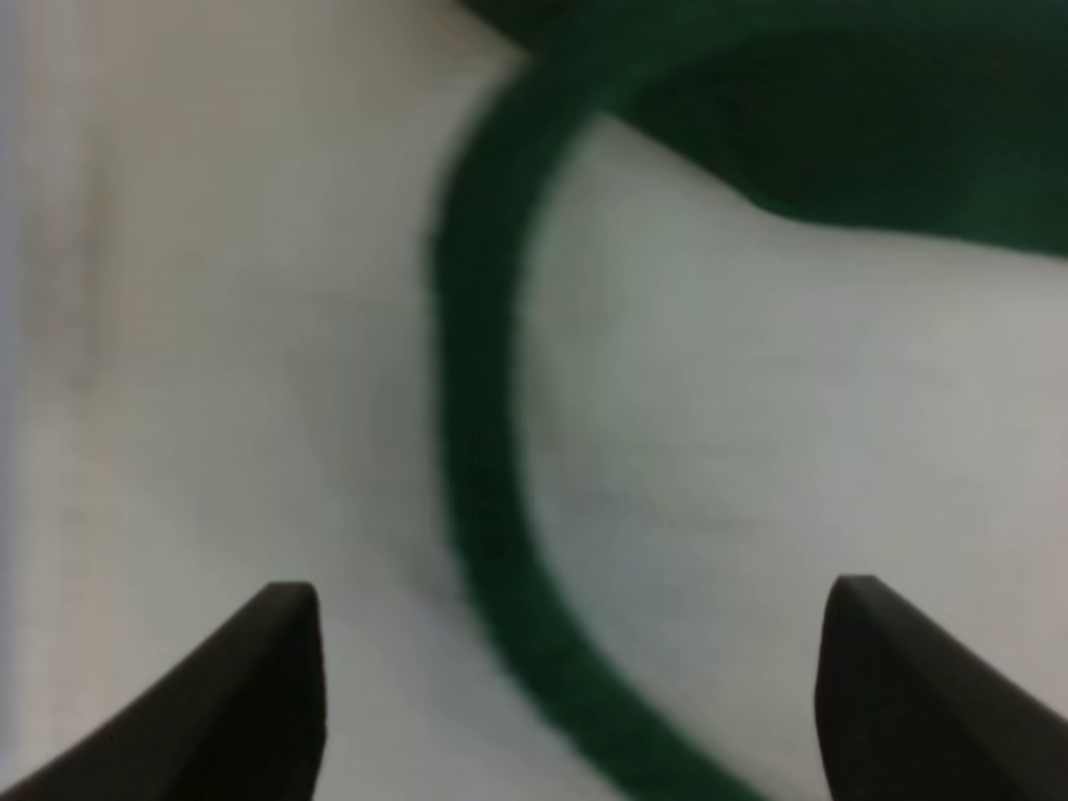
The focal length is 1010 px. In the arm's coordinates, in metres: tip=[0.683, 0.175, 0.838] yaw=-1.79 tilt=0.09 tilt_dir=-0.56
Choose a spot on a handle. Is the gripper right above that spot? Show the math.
Handle: at (486, 419)
Going straight down, the gripper lands at: (540, 390)
Gap right in the picture: about -0.013 m
Gap up in the picture: about -0.007 m
Picture right, in the arm's axes = (cos(yaw), sin(yaw)) = (cos(-1.79), sin(-1.79)) = (-0.217, -0.976)
Picture up, in the arm's axes = (-sin(yaw), cos(yaw)) = (0.976, -0.217)
Move = gap right * picture right + gap up * picture up = -0.013 * (-0.217, -0.976) + (-0.007) * (0.976, -0.217) = (-0.004, 0.014) m
Goal = tip + move = (0.683, 0.175) + (-0.004, 0.014) = (0.679, 0.189) m
Distance to move = sqrt((-0.004)^2 + 0.014^2) = 0.015 m
Lined up (within 0.02 m)? 0.015 < 0.02, so yes
